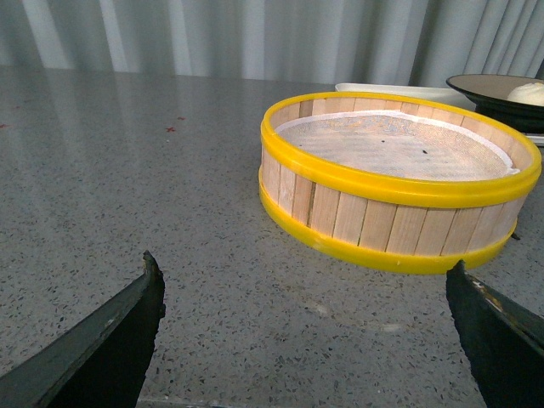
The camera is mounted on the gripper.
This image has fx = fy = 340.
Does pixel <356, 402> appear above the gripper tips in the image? no
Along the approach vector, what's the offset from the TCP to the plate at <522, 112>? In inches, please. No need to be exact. 13in
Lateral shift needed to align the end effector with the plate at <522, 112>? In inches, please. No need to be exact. right: 11in
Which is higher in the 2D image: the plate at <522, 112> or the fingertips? the plate at <522, 112>
